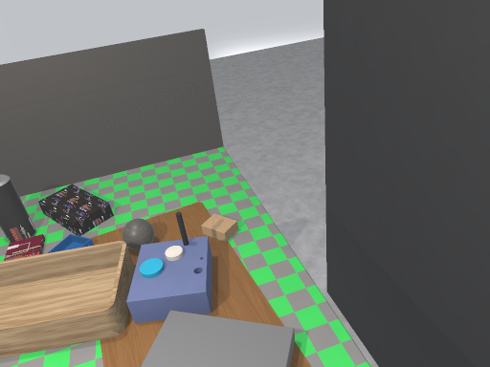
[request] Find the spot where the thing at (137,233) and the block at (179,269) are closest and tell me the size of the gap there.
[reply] 28 millimeters
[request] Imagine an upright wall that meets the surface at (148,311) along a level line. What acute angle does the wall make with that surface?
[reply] 0°
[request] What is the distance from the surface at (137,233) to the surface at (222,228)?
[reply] 149 millimeters
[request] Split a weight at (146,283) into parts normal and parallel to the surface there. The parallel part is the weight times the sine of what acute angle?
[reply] 1°
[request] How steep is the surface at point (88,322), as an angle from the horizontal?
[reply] 90°
